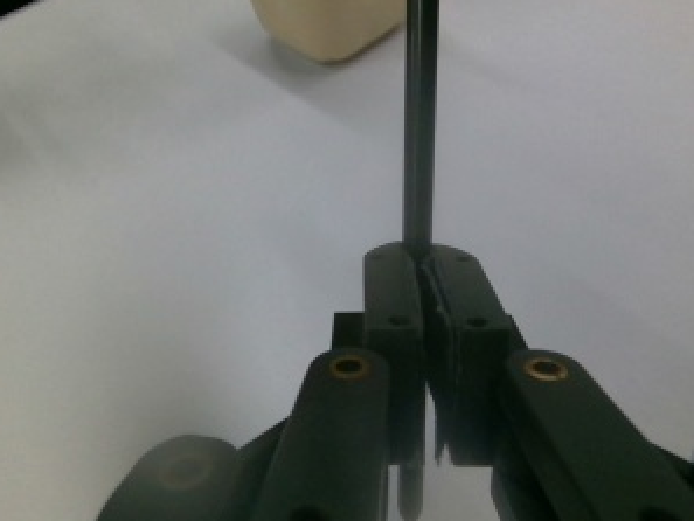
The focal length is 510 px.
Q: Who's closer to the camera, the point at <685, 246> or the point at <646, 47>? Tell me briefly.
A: Should be the point at <685, 246>.
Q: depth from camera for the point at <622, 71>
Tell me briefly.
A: Its depth is about 250 mm.
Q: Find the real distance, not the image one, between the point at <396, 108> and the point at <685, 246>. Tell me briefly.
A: Somewhere around 152 mm.
